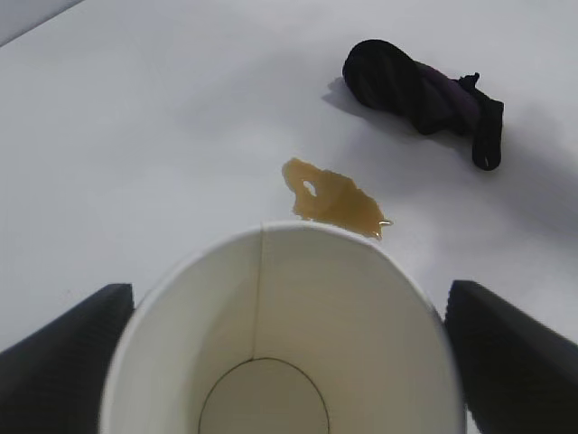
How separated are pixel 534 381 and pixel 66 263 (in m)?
0.243

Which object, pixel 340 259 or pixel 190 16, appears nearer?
pixel 340 259

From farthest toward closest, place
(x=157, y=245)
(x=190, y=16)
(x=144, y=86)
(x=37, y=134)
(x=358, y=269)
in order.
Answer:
(x=190, y=16)
(x=144, y=86)
(x=37, y=134)
(x=157, y=245)
(x=358, y=269)

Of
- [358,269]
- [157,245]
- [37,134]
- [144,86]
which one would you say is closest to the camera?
[358,269]

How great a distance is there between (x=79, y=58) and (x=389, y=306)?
320 millimetres

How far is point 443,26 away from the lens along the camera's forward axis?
409mm

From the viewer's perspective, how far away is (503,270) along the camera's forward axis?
279mm

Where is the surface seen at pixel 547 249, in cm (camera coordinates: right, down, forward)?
(15.7, 2.8, 29.1)

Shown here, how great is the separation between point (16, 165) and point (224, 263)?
0.219 m

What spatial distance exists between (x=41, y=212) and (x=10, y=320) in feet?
0.217

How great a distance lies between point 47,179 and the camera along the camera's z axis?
0.952 ft

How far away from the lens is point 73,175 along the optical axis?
0.963ft

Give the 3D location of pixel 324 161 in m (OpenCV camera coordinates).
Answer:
(0.021, -0.029, 0.316)

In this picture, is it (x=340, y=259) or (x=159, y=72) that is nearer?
(x=340, y=259)

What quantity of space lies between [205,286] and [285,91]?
0.236 metres

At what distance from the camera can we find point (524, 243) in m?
0.291

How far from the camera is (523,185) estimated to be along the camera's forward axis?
12.50 inches

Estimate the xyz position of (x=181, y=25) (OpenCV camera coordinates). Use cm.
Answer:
(-9.2, -14.6, 38.4)

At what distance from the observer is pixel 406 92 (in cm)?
32.9

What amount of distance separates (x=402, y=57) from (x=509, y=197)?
121 millimetres

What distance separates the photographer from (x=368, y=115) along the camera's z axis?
34.3 cm

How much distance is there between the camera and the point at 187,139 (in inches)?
12.53

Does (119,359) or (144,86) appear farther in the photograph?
(144,86)
